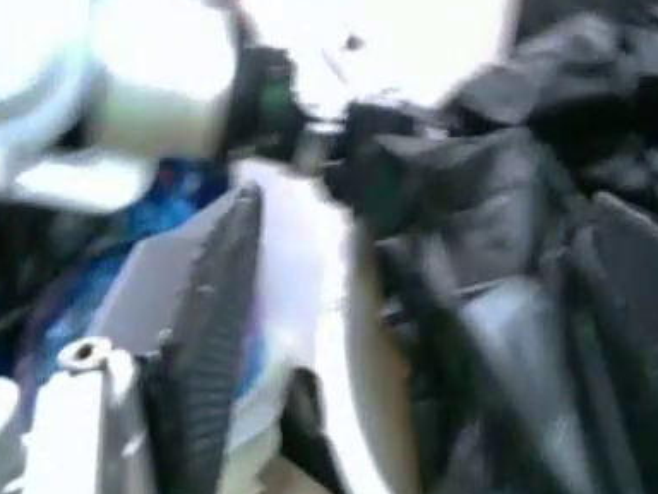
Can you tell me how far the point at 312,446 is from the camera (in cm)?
74.1

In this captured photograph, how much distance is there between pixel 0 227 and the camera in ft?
1.819

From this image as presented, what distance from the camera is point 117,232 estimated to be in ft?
2.045

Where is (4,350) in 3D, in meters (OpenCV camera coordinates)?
(-0.315, 0.075, 0.558)

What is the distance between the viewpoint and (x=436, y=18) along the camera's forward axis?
0.546 meters

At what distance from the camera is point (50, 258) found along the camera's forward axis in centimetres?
58.8

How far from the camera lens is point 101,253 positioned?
61.2 centimetres

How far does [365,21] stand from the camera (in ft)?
1.972

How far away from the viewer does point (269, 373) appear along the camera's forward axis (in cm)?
75.3

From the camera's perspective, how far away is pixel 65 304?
58.7cm
